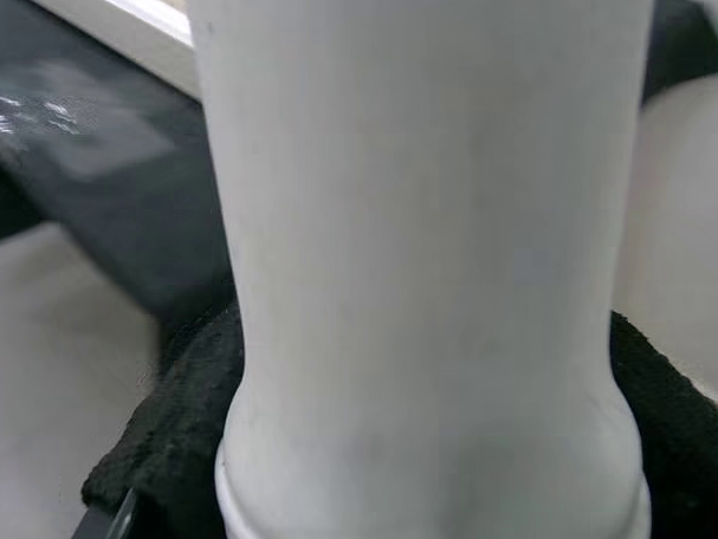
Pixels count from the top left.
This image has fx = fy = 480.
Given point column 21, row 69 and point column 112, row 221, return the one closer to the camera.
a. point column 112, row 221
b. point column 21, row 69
a
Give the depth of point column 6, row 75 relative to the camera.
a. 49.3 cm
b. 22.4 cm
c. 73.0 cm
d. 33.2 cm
d
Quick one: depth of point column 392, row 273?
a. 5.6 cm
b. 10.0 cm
a
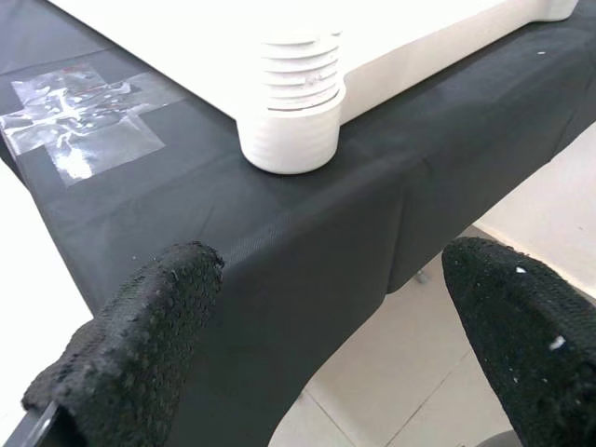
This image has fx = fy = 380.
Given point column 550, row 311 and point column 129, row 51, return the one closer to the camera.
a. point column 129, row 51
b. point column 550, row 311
b
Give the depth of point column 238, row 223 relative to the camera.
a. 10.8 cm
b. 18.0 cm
b
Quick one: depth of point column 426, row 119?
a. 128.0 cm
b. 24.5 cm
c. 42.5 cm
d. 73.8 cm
b
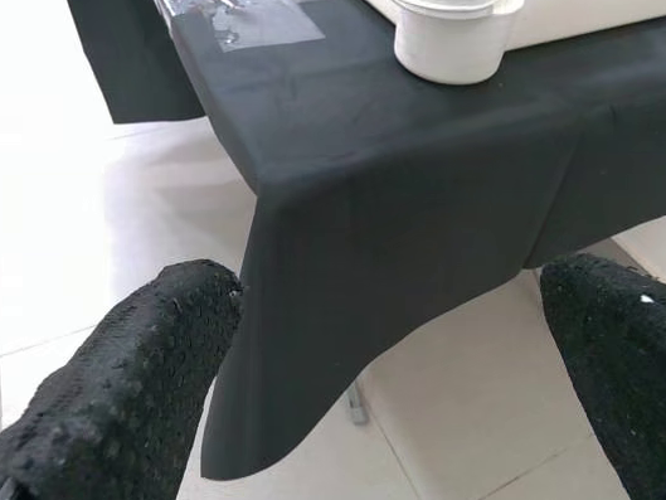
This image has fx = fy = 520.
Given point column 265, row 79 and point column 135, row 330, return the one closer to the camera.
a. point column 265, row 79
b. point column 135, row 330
b
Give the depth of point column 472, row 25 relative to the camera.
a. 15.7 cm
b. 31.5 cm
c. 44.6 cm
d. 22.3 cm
d
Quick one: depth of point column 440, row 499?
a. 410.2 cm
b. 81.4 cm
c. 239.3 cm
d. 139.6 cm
b
